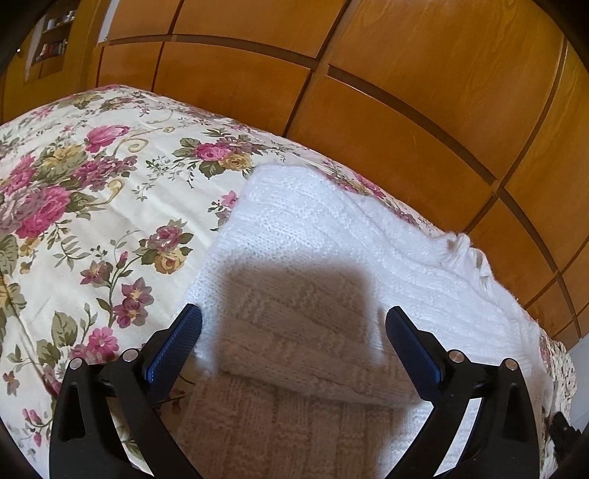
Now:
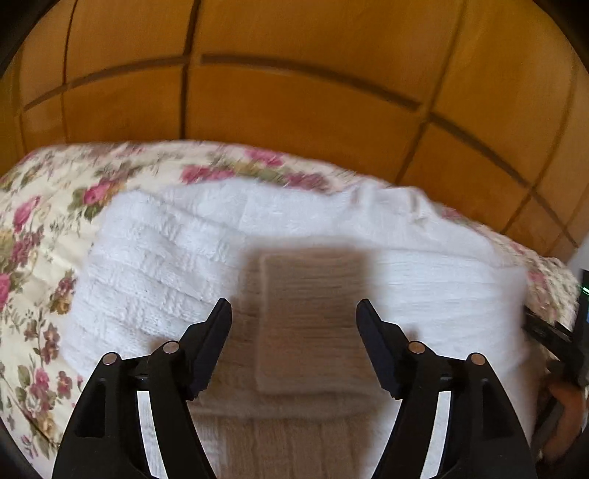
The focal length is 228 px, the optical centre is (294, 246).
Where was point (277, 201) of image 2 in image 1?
[401, 230]
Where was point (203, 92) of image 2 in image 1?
[322, 102]
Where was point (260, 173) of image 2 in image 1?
hidden
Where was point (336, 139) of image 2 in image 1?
[424, 188]
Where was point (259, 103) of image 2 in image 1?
[371, 133]
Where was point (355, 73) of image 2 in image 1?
[456, 137]
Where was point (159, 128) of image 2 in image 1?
[264, 117]
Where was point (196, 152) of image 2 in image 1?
[310, 155]
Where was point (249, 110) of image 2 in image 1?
[360, 136]
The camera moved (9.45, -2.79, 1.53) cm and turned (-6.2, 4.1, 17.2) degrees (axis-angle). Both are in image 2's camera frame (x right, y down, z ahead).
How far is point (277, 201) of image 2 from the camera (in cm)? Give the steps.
In image 1: (401, 230)
Lens distortion: too large to triangulate
Depth: about 19.6 cm
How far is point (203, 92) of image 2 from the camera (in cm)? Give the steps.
In image 1: (322, 102)
Lens distortion: too large to triangulate
Depth: about 28.5 cm
